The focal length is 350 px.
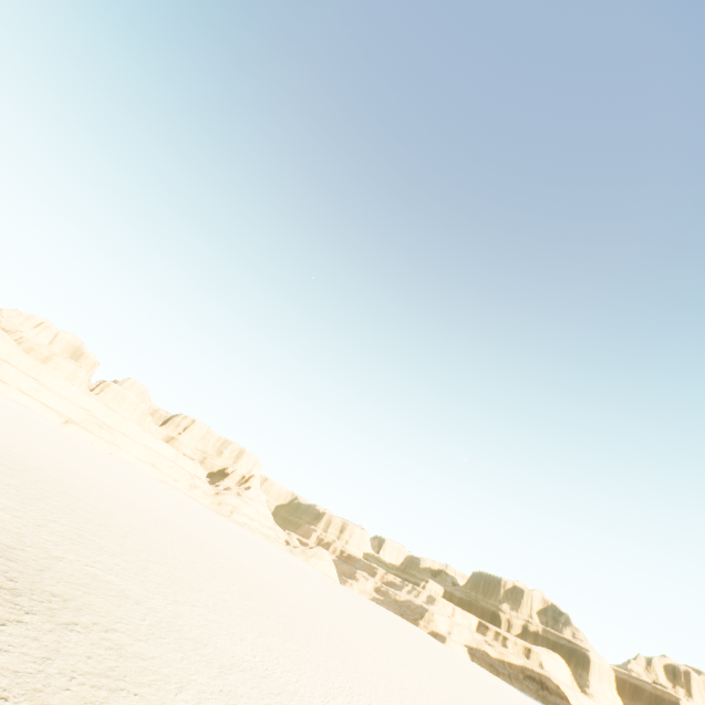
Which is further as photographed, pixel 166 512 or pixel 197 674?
pixel 166 512

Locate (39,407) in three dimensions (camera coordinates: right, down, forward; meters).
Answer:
(-61.51, 10.93, 69.37)

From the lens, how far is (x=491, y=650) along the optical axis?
7266 centimetres

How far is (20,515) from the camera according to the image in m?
10.9

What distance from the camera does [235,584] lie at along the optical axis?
61.4 ft

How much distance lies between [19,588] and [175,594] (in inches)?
235

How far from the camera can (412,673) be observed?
74.6 ft

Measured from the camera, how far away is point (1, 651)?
16.8ft

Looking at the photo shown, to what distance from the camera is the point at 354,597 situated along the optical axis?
230 ft

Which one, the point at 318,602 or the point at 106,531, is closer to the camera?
the point at 106,531

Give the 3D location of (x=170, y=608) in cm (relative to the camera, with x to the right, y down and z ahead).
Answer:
(-536, 754, 1043)

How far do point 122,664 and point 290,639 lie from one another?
1017 centimetres

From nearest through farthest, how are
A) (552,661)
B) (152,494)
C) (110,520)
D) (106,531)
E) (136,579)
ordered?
(136,579) → (106,531) → (110,520) → (152,494) → (552,661)

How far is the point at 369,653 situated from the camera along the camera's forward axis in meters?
21.1

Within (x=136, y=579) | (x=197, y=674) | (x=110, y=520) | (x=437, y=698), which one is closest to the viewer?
(x=197, y=674)

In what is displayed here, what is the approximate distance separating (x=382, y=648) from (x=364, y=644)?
13.8 ft

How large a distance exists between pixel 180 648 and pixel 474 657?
85.0 m

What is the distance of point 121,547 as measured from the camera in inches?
538

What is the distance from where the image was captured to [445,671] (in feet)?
113

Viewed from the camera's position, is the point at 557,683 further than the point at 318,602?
Yes

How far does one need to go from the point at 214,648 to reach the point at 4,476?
11730mm

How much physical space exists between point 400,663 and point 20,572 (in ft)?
82.6

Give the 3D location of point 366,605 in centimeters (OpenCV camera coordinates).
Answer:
(266, 4774, 6666)
